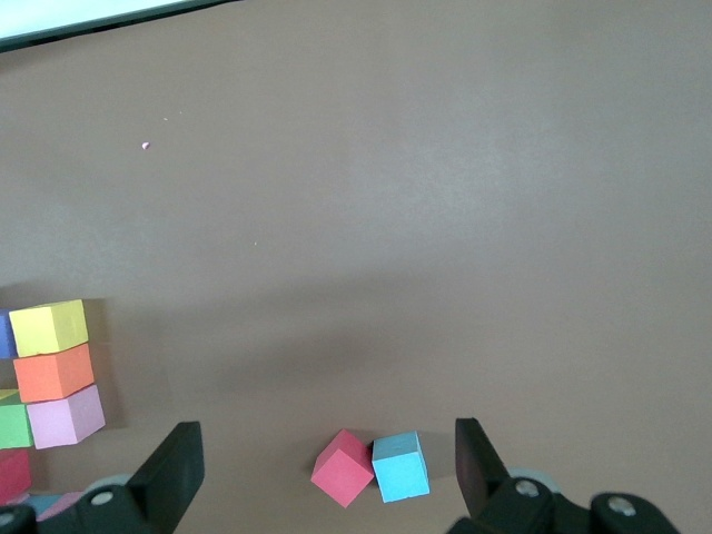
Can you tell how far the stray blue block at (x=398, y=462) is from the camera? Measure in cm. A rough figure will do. 55
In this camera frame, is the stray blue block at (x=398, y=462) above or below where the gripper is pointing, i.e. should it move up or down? down
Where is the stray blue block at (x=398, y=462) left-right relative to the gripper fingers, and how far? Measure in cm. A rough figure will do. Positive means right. +7
